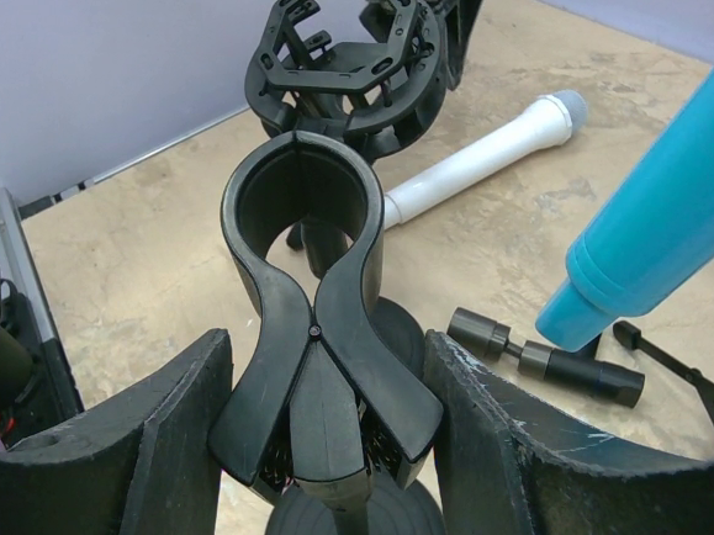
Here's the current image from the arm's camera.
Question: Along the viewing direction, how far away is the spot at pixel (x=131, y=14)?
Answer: Roughly 22.4 inches.

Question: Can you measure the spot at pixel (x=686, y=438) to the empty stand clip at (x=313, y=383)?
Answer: Somewhere around 12.7 inches.

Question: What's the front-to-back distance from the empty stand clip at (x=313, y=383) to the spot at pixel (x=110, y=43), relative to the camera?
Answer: The spot at pixel (x=110, y=43) is 18.1 inches farther back.

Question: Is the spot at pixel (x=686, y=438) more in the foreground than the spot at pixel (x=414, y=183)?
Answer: Yep.

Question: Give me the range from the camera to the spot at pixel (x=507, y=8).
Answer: Its depth is about 28.8 inches.

